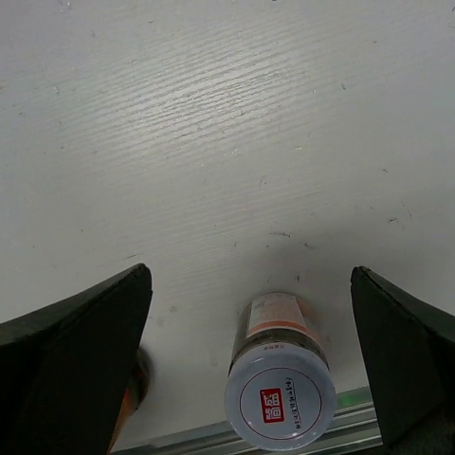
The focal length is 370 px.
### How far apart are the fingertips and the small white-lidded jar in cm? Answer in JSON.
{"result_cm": 8.5}

